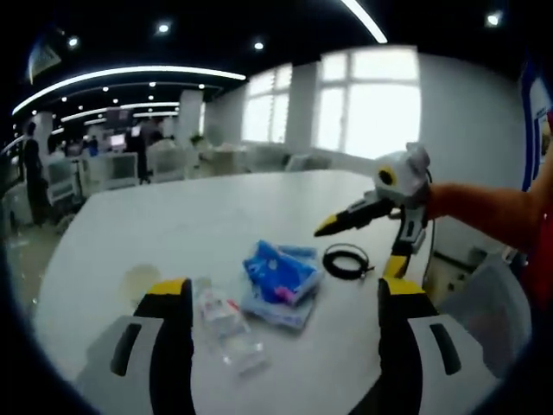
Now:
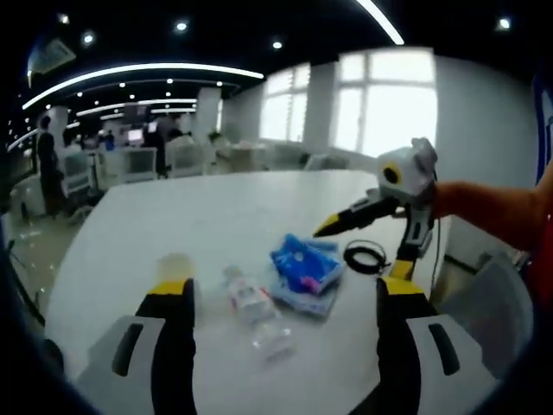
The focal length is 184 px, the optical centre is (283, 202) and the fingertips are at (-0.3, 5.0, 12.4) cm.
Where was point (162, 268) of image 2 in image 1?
[131, 279]
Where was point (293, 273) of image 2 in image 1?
[266, 283]
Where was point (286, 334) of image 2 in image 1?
[258, 349]
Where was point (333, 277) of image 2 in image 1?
[309, 287]
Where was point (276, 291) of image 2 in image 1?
[246, 303]
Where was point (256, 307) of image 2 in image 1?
[226, 321]
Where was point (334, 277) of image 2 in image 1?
[311, 286]
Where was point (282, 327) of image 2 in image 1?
[253, 342]
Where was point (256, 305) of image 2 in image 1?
[225, 318]
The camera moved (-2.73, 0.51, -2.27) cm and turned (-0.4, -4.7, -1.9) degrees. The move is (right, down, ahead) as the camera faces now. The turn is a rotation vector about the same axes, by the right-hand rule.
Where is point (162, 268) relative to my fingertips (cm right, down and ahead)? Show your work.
Match in image 1: (131, 279)
Lens distortion: too large to triangulate
Depth by eye ≈ 21.1 cm
Right of the camera ≈ -17.7 cm
Down from the camera ≈ 9.6 cm
Offset = (right, down, depth) − fingertips = (-17.7, 9.6, 21.1) − (-0.3, 5.0, 12.4) = (-17.4, 4.6, 8.7) cm
Is that point where the fingertips would close? no
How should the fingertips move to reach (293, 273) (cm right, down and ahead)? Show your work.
Match in image 1: (266, 283)
Lens distortion: too large to triangulate
Depth by eye ≈ 31.7 cm
Right of the camera ≈ 1.7 cm
Down from the camera ≈ 12.9 cm
Offset = (right, down, depth) − fingertips = (1.7, 12.9, 31.7) − (-0.3, 5.0, 12.4) = (2.0, 7.9, 19.3) cm
Is that point where the fingertips would close? no
